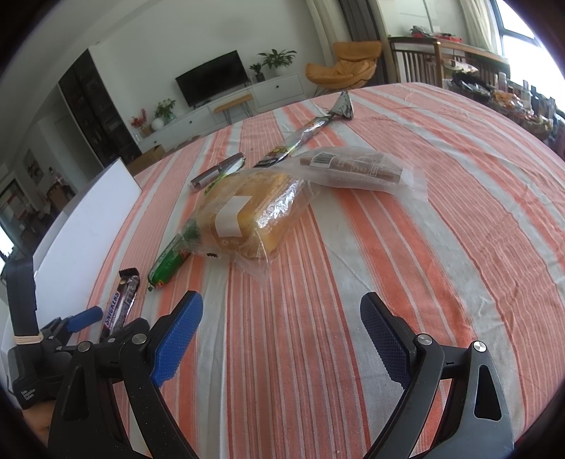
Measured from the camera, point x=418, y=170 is 195 mm away.
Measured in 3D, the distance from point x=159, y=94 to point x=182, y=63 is 528 mm.
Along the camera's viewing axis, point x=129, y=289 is 193 mm out.
